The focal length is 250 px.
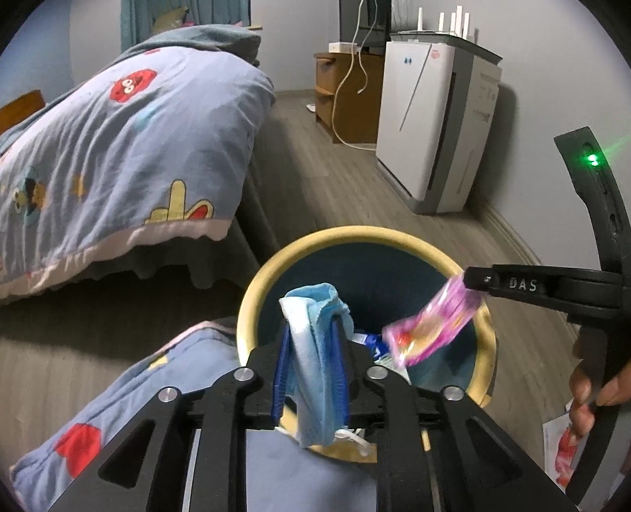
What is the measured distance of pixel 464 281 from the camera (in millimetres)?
186

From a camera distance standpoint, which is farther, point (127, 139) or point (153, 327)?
point (153, 327)

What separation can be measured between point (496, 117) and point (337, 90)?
2.424 ft

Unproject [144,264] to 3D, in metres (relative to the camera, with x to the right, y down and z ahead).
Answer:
(-0.306, 0.013, 0.375)

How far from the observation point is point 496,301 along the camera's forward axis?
54.6cm

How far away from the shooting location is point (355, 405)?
6.5cm

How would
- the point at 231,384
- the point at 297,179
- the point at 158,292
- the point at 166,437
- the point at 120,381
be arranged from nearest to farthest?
the point at 166,437, the point at 231,384, the point at 120,381, the point at 158,292, the point at 297,179

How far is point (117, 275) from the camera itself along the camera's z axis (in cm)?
57.6

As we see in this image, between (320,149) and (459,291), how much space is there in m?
1.133

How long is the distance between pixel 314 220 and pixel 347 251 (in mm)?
460

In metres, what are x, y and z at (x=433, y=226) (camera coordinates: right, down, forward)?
(0.385, -0.099, 0.757)

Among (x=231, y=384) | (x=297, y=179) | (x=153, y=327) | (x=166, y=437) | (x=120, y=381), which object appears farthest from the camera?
(x=297, y=179)

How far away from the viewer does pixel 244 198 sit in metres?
0.392

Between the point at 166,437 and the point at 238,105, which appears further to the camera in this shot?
the point at 238,105

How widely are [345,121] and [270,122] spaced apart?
670 millimetres

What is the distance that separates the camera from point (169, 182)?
0.670 feet

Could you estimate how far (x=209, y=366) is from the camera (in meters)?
0.211

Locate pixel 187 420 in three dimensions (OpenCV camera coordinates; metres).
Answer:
(-0.041, 0.052, 0.059)

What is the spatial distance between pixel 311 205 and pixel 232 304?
0.429 meters

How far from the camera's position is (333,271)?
329mm

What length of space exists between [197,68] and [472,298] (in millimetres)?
398

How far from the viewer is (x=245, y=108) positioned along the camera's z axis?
0.761 feet

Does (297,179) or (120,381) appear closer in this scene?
(120,381)
